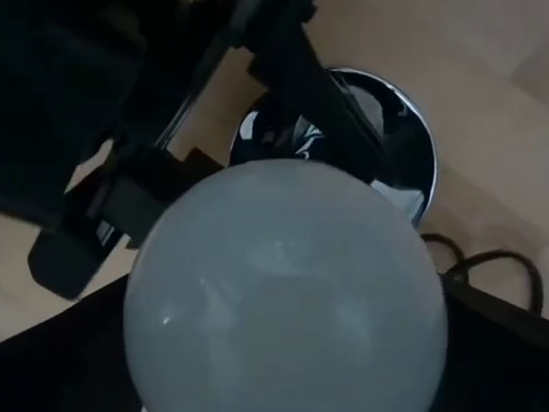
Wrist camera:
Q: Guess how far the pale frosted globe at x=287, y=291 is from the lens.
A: Close to 6.4 cm.
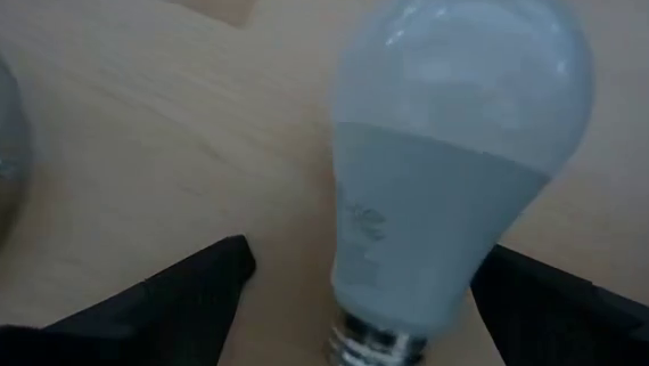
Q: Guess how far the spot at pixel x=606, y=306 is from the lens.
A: Close to 6.5 cm.
